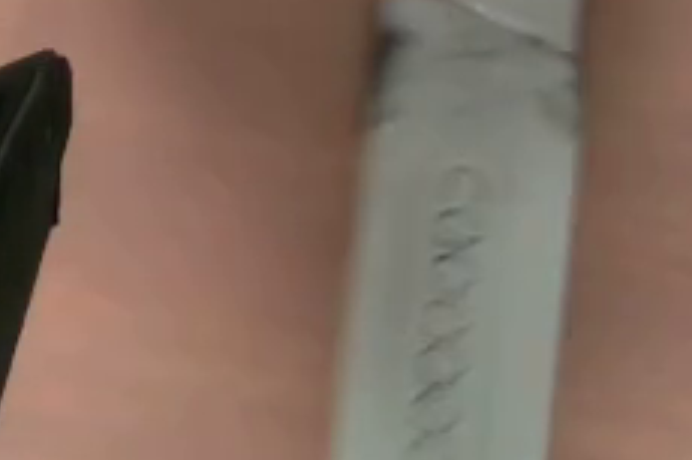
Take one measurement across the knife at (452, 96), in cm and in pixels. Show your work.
Real span: about 4.4 cm
Edge pixels: (377, 88), (580, 111)
Span in pixels = sqrt((580 - 377)^2 + (111 - 88)^2) = 204 px
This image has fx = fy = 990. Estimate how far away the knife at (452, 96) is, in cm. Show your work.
Distance from the camera = focal length * real span / span in pixels = 990 * 4.4 / 204 = 21.4 cm
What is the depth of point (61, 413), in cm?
19.8
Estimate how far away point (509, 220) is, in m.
0.206
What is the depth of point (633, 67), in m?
0.215
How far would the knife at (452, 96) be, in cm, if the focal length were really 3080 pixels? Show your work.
Distance from the camera = focal length * real span / span in pixels = 3080 * 4.4 / 204 = 66.4 cm
